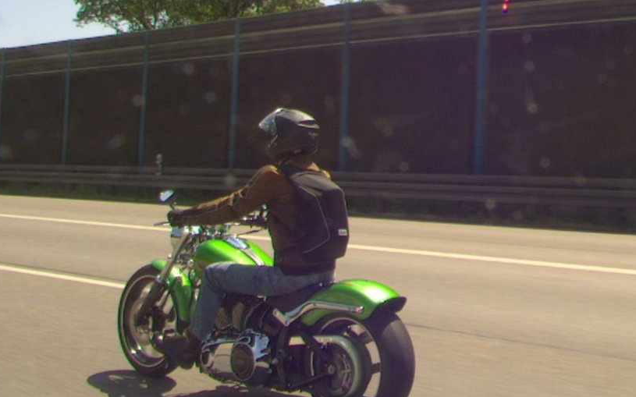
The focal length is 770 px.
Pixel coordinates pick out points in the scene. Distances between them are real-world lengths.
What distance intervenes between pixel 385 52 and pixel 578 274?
10.9 m

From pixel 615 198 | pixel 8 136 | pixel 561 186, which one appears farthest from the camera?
pixel 8 136

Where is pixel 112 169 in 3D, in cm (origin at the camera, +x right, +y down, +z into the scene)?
(-584, -86, 2399)

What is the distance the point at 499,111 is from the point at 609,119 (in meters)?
2.59

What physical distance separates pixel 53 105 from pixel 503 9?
17400 millimetres

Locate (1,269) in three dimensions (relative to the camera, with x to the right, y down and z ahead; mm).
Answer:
(-3669, 778, 10120)

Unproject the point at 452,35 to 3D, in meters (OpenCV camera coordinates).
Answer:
(3.09, -3.62, 17.32)

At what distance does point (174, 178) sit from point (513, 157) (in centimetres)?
966

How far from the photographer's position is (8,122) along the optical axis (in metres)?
29.9

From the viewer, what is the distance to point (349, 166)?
4.14 m

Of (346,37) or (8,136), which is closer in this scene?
(346,37)

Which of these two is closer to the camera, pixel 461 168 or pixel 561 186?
pixel 561 186

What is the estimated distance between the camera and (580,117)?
15.1 metres

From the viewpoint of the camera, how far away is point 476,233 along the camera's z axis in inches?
510

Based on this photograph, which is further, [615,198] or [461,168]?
[461,168]

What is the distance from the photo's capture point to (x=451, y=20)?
56.8 ft

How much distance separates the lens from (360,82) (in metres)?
19.1

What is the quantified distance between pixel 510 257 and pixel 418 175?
6.59m

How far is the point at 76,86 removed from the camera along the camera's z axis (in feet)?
89.3

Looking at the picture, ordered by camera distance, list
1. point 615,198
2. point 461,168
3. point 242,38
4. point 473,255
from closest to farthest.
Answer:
point 473,255, point 615,198, point 461,168, point 242,38

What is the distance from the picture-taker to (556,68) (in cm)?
1552

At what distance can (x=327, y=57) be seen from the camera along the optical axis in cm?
1984

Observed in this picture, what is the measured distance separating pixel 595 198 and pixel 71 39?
19961 millimetres
